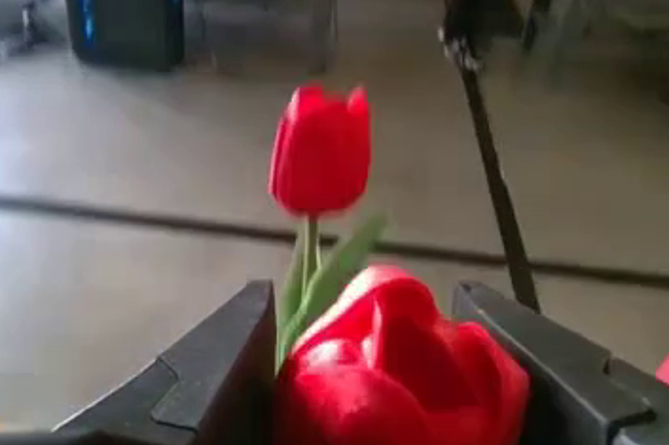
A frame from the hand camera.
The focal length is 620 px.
By the rule that equal-sized things look smaller with distance, which of two equal-sized objects at these positions would seem largest, the red tulip at (402, 387) or the leaf at (326, 284)?
(A) the red tulip (B) the leaf
A
With fake shallow focus locked on the nearest part of the scene, which of the leaf at (326, 284) or the red tulip at (402, 387) would look softer?
(A) the red tulip (B) the leaf
B
